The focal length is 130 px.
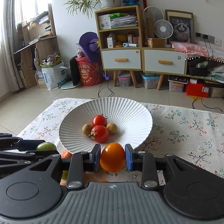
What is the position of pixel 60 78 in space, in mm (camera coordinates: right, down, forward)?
(-658, -429, 1504)

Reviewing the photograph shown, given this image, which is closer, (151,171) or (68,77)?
(151,171)

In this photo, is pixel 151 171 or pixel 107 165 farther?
pixel 107 165

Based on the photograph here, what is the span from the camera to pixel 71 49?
4.820ft

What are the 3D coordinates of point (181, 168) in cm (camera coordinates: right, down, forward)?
(4.7, 3.8, 7.1)

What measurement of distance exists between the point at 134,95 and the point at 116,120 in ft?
2.775

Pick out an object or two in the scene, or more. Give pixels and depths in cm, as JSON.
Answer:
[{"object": "white ribbed plate", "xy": [127, 110], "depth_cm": 32.8}, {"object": "floral cloth", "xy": [199, 134], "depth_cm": 25.9}, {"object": "orange tomato", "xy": [112, 156], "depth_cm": 12.5}]

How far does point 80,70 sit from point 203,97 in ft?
4.261

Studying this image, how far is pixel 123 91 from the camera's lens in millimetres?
1209

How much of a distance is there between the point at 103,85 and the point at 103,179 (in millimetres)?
1216

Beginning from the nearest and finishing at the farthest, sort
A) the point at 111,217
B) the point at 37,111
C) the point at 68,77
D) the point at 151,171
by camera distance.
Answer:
the point at 111,217
the point at 151,171
the point at 37,111
the point at 68,77

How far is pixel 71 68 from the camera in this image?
126.7 cm

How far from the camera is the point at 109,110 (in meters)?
0.346

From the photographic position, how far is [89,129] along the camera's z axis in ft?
0.903

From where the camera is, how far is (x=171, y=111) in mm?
338

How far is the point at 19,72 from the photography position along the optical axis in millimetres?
1677

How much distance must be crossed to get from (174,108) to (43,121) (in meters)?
0.418

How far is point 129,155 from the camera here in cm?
10.4
